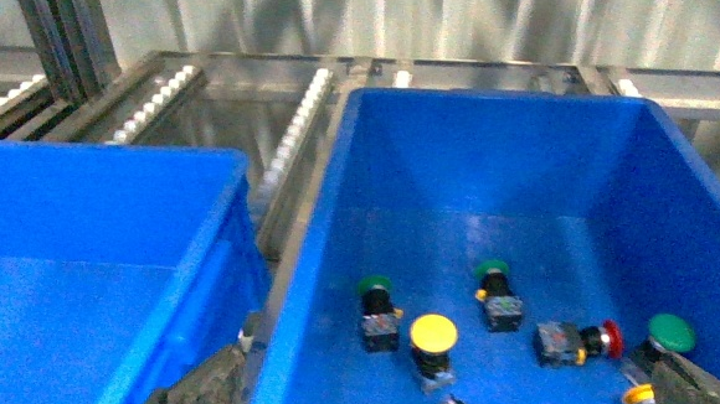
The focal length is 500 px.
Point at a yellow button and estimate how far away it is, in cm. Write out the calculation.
Location: (435, 333)
Opposite edges: (410, 333), (457, 333)
Span in pixels = 457 - 410 = 47 px
Actual span: about 4.1 cm
Distance from the camera = focal length * actual span / span in pixels = 500 * 4.1 / 47 = 43.6 cm
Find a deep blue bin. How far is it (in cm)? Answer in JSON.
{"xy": [133, 273], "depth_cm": 56.3}
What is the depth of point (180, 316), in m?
0.326
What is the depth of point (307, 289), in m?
0.333
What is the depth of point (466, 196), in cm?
66.6
